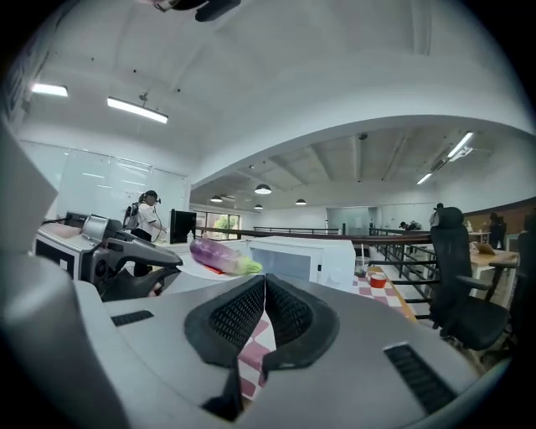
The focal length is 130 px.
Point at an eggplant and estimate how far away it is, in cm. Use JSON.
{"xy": [213, 254], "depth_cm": 21.0}
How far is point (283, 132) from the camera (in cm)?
157.4
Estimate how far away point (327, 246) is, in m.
0.40
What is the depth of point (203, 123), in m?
2.78
